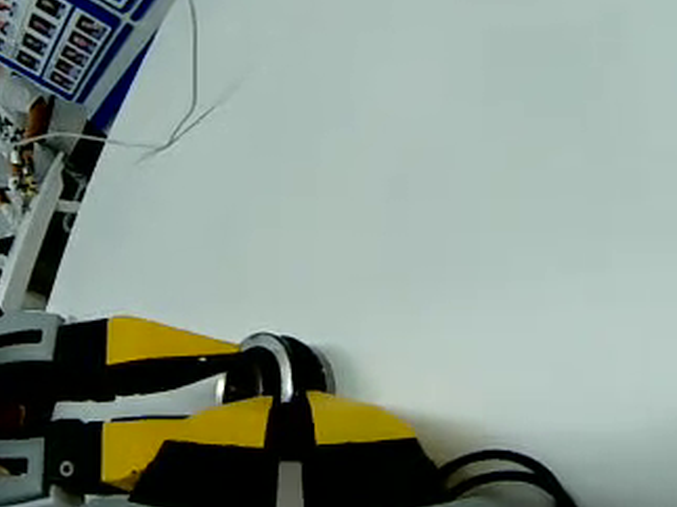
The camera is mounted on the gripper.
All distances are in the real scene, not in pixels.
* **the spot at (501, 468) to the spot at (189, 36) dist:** 60cm
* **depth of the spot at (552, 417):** 9cm
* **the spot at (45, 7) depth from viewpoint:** 211cm
